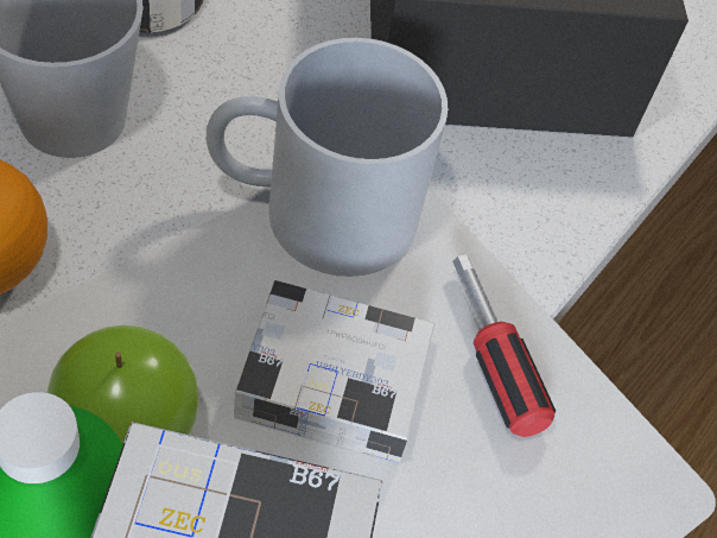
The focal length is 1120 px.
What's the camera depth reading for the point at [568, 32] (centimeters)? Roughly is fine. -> 63 cm
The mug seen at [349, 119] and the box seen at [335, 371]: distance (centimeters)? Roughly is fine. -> 16 cm
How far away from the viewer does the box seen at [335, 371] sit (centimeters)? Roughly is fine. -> 55 cm
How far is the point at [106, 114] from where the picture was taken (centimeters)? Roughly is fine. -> 62 cm
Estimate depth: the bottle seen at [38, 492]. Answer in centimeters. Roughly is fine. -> 41 cm
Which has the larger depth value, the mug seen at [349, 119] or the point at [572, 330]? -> the point at [572, 330]
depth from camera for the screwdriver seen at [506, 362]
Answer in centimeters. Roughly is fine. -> 57 cm
